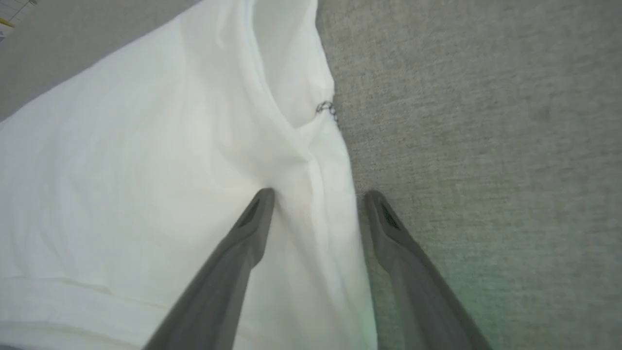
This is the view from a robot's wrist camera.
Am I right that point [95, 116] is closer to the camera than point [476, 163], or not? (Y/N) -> N
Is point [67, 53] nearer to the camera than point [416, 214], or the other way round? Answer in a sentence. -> Point [416, 214] is the nearer one.
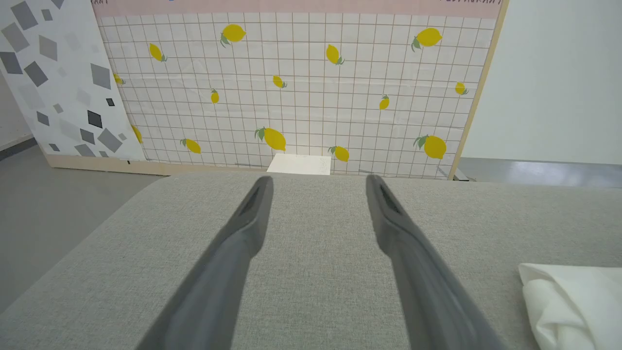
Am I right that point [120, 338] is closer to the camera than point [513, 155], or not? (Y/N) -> Y
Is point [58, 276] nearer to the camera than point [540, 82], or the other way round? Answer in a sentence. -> Point [58, 276] is the nearer one.
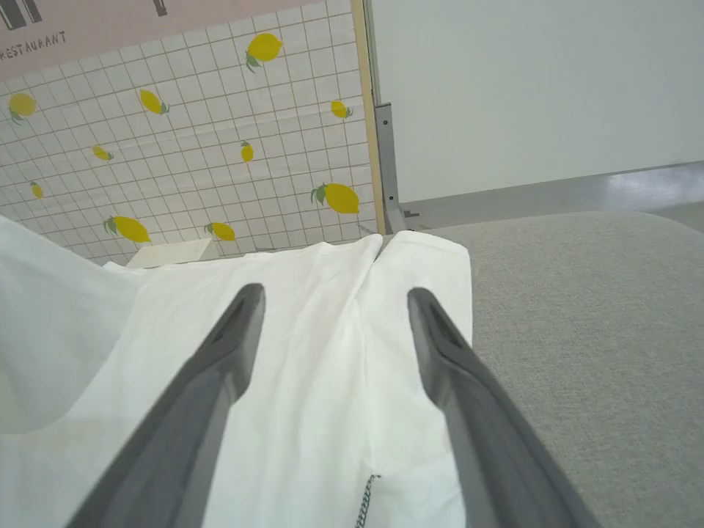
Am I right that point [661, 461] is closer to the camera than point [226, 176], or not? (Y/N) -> Y
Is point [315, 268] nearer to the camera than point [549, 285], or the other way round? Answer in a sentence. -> Point [549, 285] is the nearer one.
